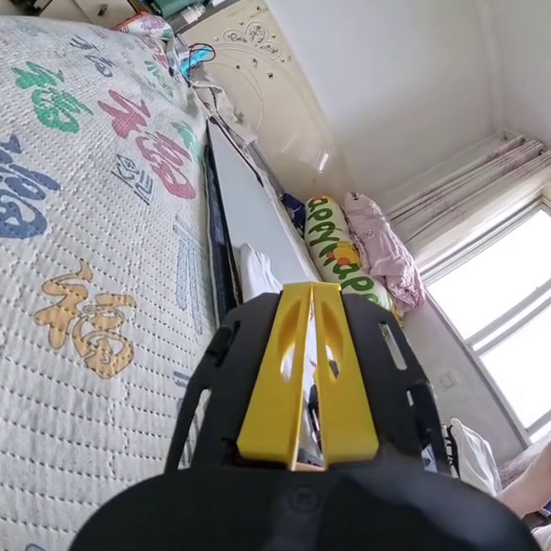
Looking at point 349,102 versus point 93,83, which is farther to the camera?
point 349,102

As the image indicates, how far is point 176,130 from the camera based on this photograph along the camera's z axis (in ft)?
3.070

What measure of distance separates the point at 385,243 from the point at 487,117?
3.306 m

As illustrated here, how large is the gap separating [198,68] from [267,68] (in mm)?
932

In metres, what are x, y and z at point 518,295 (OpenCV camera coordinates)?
(3.052, 0.246, 2.708)

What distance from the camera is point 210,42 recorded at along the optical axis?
219.9cm

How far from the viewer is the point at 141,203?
0.474 meters

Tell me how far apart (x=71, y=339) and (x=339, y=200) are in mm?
3684

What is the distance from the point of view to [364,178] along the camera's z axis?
3.882 meters

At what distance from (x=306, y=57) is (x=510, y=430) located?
177.04 inches

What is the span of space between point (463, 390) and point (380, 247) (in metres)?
1.742

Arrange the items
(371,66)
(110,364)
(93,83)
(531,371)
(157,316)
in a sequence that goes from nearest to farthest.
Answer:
(110,364) < (157,316) < (93,83) < (531,371) < (371,66)

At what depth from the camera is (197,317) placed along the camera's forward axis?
0.452 meters

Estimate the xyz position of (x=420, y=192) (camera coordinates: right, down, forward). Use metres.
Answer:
(2.085, -1.226, 3.643)

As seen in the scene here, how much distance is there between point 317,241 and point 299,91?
5.803 ft

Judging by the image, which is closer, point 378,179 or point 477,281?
point 477,281

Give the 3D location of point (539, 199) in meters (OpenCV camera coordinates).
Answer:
(3.973, -1.205, 2.985)

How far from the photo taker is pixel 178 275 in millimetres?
469

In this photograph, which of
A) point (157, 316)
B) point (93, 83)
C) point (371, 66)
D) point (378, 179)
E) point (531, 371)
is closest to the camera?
point (157, 316)

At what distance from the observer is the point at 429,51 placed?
2.589m

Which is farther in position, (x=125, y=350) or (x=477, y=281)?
(x=477, y=281)

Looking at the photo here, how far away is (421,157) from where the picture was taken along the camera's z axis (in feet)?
12.305

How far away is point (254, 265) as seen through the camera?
691 millimetres
